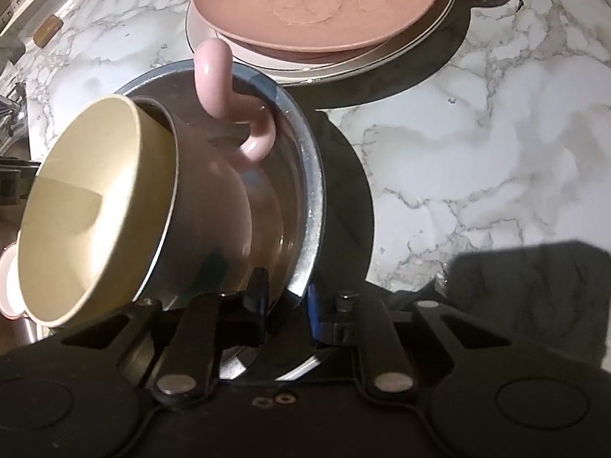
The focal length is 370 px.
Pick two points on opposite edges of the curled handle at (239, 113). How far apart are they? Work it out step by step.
True size ~ 5.7 cm
Opposite edges: (197, 48), (266, 155)
Apparent size = sqrt((266 - 197)**2 + (155 - 48)**2) = 127 px
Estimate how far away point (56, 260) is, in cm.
15.3
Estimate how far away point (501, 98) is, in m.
0.198
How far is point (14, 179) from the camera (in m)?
0.161
